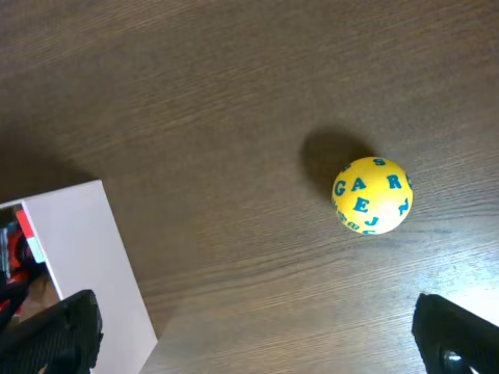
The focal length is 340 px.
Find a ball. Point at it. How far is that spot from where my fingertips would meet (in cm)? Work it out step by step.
Where the fingertips would meet: pixel (260, 309), depth ≈ 9.5 cm
Ball: pixel (371, 201), depth ≈ 26.1 cm
Ahead = object depth - fingertip depth = 26.1 - 9.5 = 16.6 cm
Right of the fingertips ≈ 8.6 cm
Down from the fingertips ≈ -2.3 cm
Distance = √(ahead² + right² + down²) = √(16.6² + 8.6² + (-2.3)²) = 18.8 cm
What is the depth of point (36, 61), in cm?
32.8
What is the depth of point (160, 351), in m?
0.366
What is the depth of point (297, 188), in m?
0.328
